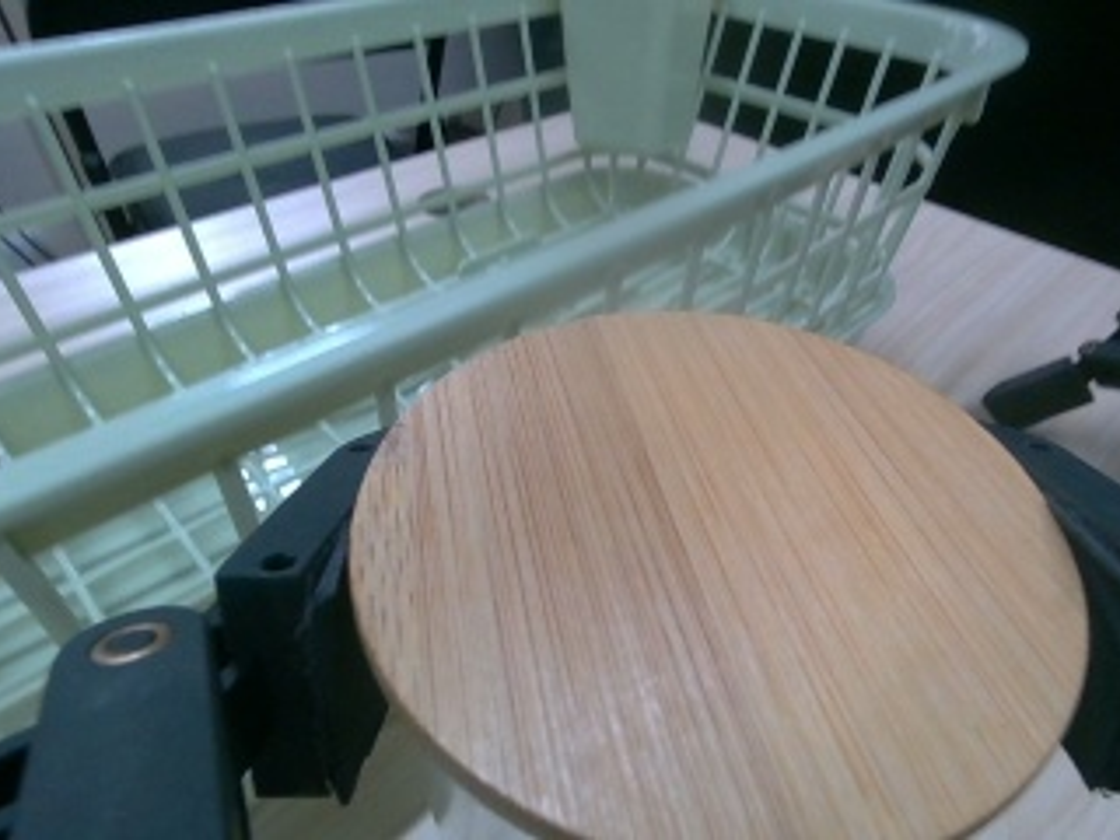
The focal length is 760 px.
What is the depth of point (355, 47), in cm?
31.6
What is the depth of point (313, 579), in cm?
7.0
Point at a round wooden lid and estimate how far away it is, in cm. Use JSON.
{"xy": [722, 603], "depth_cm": 6.8}
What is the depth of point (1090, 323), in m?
0.418
